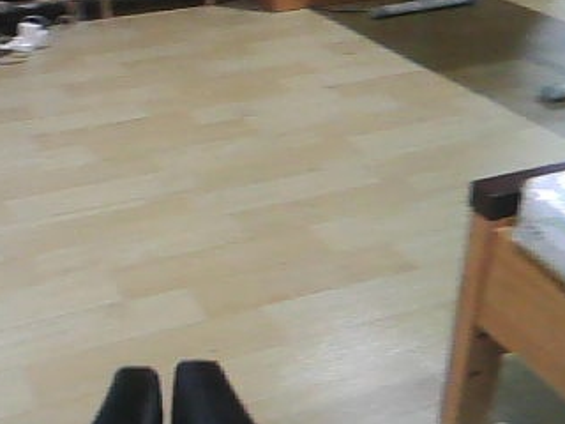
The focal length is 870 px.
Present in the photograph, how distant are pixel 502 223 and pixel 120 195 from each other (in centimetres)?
111.5

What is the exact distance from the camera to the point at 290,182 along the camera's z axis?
219.6 centimetres

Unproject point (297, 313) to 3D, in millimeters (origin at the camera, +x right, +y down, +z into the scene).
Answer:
(29, 199, 1711)

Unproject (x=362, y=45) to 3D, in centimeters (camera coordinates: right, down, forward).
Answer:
(28.3, -59.4, 315.9)

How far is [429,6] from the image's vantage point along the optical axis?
11.534 ft

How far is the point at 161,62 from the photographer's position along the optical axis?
2972 mm

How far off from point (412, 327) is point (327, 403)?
0.282 meters

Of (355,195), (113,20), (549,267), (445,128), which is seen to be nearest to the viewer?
(549,267)

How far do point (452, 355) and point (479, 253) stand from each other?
0.199 meters

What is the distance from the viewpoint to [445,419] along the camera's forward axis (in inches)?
56.59

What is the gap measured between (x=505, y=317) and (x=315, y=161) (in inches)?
43.90

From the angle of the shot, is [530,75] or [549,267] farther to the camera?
[530,75]

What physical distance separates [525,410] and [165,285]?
70.9 centimetres

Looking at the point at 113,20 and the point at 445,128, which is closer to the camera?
the point at 445,128

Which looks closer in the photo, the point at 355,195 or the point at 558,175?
the point at 558,175

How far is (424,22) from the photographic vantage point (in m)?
3.408

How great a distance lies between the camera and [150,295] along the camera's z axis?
1.735 metres

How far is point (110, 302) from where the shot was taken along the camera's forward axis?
5.609ft

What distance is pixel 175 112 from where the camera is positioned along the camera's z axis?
2.589 meters

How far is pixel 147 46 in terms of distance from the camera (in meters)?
3.105

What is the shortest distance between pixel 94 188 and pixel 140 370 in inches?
81.94

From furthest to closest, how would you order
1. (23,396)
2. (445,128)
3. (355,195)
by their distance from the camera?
(445,128), (355,195), (23,396)

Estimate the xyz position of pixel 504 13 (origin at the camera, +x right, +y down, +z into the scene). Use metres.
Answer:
(0.849, -0.771, 3.522)
